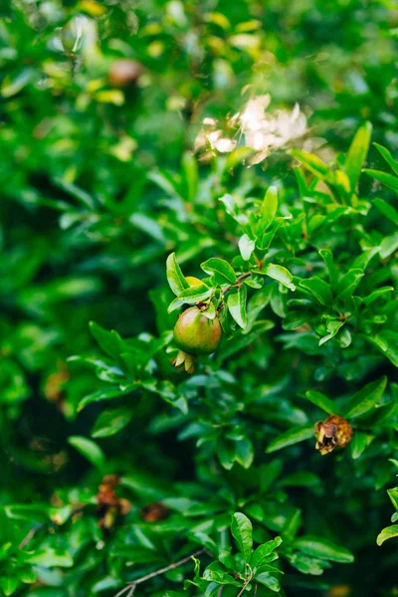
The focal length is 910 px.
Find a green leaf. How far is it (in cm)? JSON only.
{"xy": [357, 153], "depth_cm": 71.9}
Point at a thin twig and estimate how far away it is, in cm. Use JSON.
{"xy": [156, 573], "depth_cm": 69.1}
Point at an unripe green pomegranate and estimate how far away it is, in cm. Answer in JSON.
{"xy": [195, 336], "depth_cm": 61.6}
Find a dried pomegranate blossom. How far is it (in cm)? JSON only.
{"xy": [110, 501], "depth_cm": 79.8}
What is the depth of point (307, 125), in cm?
96.6
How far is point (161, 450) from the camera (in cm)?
97.9
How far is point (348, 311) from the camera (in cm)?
66.0
